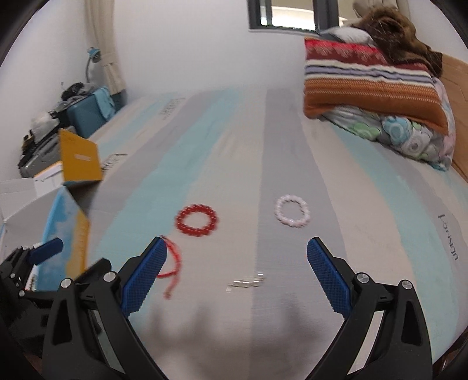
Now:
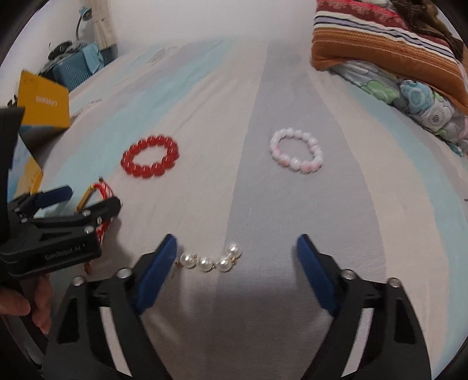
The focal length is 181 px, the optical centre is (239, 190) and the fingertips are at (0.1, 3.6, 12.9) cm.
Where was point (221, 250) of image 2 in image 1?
[253, 276]
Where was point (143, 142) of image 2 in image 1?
[189, 209]
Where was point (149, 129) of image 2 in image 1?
[187, 195]
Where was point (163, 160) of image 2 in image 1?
[208, 224]
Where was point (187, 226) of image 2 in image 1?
[231, 265]
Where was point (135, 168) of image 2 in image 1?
[188, 229]
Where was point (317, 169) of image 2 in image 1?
[306, 224]
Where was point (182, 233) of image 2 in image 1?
[229, 269]
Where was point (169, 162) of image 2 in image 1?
[213, 226]
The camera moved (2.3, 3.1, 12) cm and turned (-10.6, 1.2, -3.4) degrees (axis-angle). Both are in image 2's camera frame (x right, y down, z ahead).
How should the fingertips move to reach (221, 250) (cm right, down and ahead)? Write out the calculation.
Match in image 1: (253, 276)
Lens distortion: too large to triangulate
Estimated depth ≈ 13.0 cm
Right of the camera ≈ -1.3 cm
Down from the camera ≈ 4.5 cm
From the fingertips = (right, down, depth) - fingertips = (-1.3, 4.5, 13.0) - (0.1, 3.6, 12.9) = (-1.4, 0.9, 0.1) cm
Between the fingers? yes
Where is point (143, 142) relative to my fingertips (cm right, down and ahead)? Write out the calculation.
Match in image 1: (189, 209)
Lens distortion: too large to triangulate
Estimated depth ≈ 20.4 cm
Right of the camera ≈ -12.4 cm
Down from the camera ≈ -6.3 cm
From the fingertips = (right, down, depth) - fingertips = (-12.4, -6.3, 20.4) - (0.1, 3.6, 12.9) = (-12.5, -9.9, 7.5) cm
Between the fingers? no
